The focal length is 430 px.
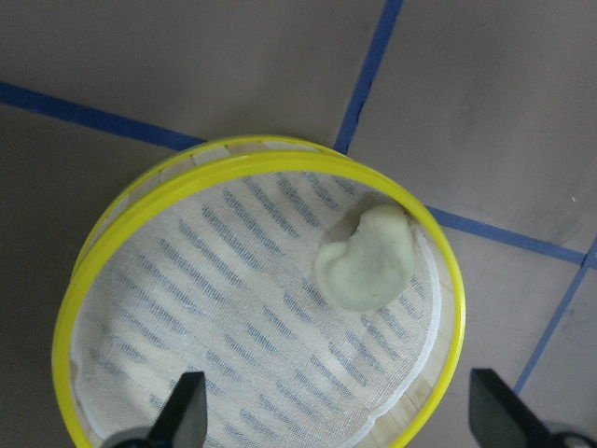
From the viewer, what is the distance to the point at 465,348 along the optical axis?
0.348 meters

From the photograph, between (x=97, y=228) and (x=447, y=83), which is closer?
(x=97, y=228)

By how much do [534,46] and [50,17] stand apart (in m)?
0.276

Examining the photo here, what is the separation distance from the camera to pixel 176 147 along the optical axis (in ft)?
0.769

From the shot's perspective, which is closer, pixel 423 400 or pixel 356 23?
pixel 356 23

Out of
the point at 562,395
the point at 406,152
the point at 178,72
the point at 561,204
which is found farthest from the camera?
the point at 562,395

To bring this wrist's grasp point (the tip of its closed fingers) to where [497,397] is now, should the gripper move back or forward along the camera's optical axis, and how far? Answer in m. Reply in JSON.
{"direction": "back", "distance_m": 0.035}

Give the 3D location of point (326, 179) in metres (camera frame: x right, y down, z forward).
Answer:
(0.013, -0.023, 0.232)

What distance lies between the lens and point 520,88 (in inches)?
11.12

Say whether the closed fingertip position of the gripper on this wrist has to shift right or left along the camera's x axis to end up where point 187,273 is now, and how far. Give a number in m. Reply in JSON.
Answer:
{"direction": "left", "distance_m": 0.073}

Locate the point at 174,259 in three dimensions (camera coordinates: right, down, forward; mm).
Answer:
(-66, 19, 225)

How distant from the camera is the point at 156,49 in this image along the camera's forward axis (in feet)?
0.709

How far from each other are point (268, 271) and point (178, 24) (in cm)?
13.7

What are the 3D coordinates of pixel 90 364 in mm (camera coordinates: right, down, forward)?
(-108, 72, 221)

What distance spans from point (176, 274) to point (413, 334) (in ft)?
0.491

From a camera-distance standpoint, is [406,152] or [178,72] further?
[406,152]

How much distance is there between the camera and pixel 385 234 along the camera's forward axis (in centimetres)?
24.2

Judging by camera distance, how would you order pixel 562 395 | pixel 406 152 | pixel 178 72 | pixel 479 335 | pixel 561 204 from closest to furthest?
1. pixel 178 72
2. pixel 406 152
3. pixel 561 204
4. pixel 479 335
5. pixel 562 395

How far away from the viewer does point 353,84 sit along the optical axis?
0.250 m

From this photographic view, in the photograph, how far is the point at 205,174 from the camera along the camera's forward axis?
0.182 m

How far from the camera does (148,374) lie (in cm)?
23.8

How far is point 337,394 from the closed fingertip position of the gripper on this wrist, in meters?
0.136

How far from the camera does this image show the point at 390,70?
254 millimetres

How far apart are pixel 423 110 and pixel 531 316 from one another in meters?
0.207

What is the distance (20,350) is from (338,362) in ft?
0.621

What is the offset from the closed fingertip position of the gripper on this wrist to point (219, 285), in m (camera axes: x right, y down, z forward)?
(-0.058, -0.024, 0.078)

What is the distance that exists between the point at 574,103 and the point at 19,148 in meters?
0.343
